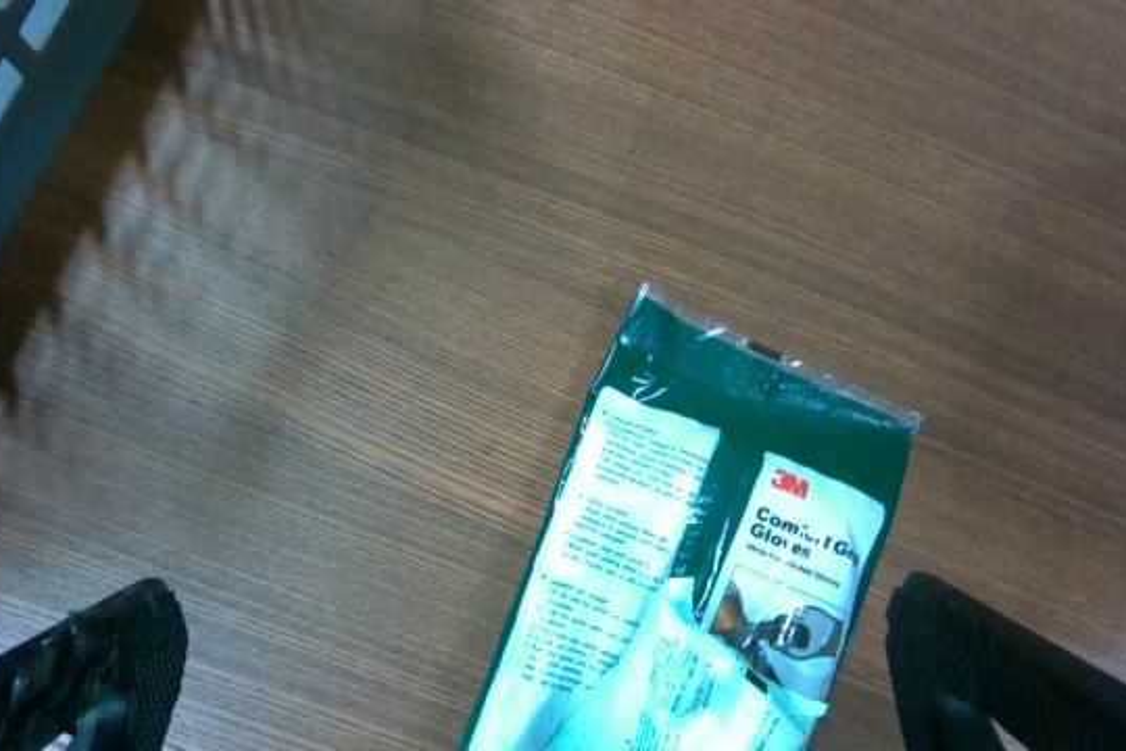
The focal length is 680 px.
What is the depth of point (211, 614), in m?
0.257
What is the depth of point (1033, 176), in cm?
32.2
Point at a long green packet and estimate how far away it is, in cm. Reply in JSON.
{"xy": [728, 489], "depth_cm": 26.8}
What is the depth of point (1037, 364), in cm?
30.5
